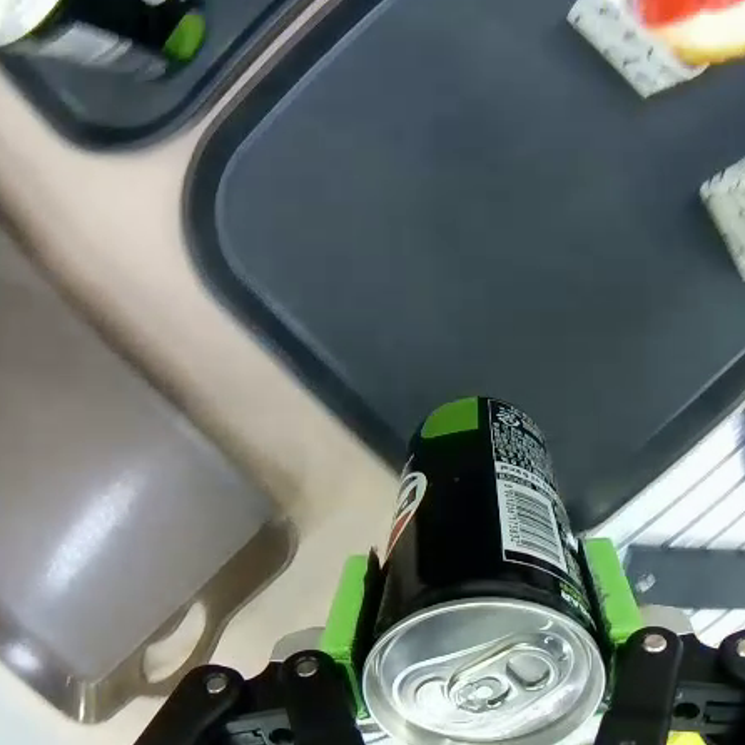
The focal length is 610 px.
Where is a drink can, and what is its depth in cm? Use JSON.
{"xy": [483, 558], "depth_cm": 11.9}
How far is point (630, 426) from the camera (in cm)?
29.4
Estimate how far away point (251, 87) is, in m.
0.240
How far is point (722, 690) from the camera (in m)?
0.088
